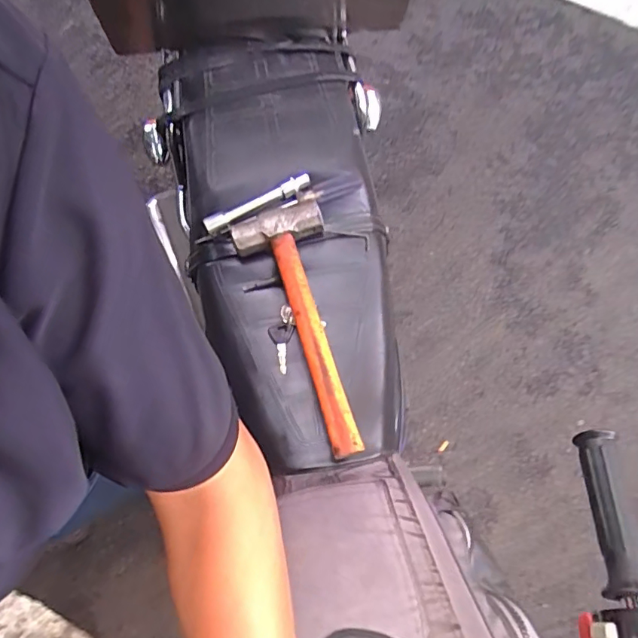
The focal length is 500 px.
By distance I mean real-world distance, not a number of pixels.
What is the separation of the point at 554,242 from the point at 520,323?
0.919 feet

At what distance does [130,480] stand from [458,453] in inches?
45.92

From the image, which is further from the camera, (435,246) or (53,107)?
(435,246)

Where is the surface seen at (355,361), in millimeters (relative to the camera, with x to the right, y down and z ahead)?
(48, 56, 652)

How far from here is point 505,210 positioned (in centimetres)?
146.3

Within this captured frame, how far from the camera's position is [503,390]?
1.35 m

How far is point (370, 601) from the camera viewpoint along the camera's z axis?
450 millimetres

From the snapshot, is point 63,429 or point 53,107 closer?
point 53,107

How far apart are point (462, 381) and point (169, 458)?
1.18 metres

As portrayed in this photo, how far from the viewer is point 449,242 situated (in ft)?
4.82

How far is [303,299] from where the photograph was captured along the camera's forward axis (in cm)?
60.1

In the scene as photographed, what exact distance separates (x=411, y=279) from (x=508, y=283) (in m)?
0.27

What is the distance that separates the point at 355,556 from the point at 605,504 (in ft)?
0.74

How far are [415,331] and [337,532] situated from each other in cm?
94.7

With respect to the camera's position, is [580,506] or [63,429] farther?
[580,506]

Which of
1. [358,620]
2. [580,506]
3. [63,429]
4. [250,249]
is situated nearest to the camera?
[63,429]

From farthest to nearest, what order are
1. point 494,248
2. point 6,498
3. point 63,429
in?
point 494,248, point 6,498, point 63,429

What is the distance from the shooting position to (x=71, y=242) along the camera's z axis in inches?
7.18

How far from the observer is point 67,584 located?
119.6 centimetres

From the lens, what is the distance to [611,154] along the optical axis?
1.58 meters

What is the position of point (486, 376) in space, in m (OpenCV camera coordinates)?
(0.457, 0.155, 1.364)

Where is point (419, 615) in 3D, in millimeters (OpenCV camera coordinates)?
(88, 260, 440)

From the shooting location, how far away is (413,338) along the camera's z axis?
4.586ft
